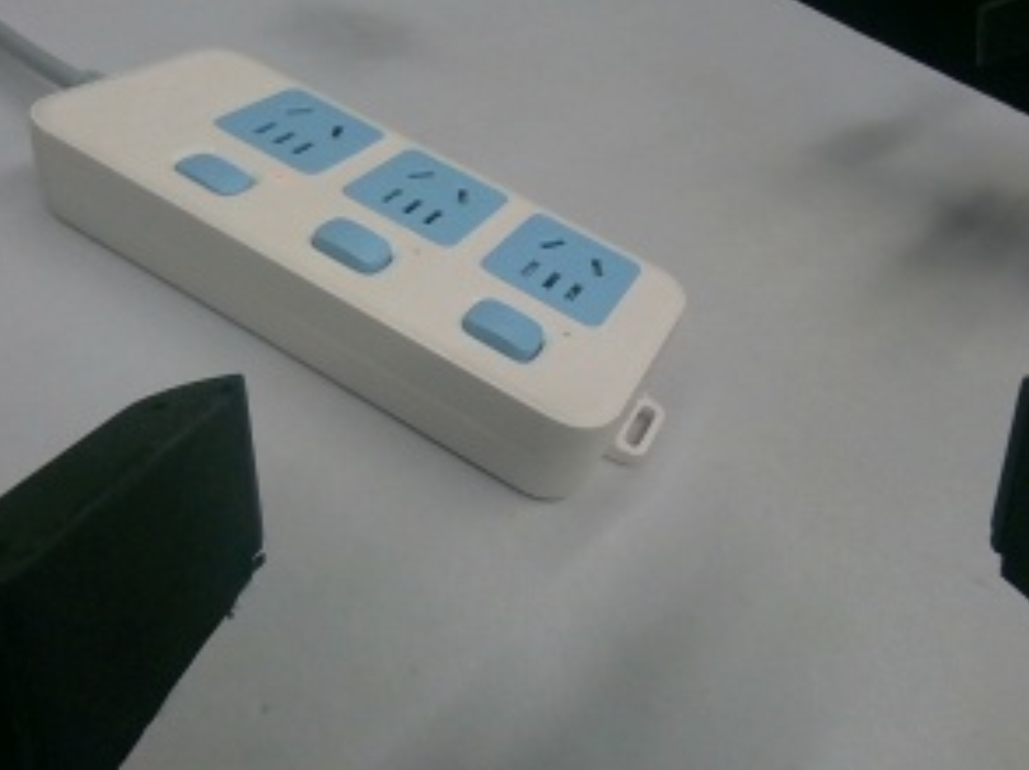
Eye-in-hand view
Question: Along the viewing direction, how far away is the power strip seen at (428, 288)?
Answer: 17.7 cm or so.

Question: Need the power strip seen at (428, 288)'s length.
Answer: About 17.8 cm.

